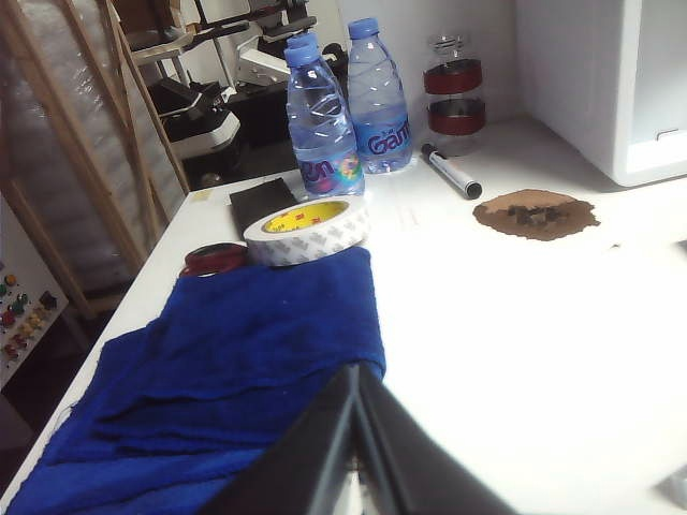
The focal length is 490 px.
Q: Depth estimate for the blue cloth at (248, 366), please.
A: around 12.8in
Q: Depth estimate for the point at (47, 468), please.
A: around 11.4in
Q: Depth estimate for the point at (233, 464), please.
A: around 10.5in
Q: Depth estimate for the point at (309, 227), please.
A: around 16.4in
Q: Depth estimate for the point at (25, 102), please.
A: around 61.8in
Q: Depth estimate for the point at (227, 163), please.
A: around 111.4in
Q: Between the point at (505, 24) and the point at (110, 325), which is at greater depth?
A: the point at (505, 24)
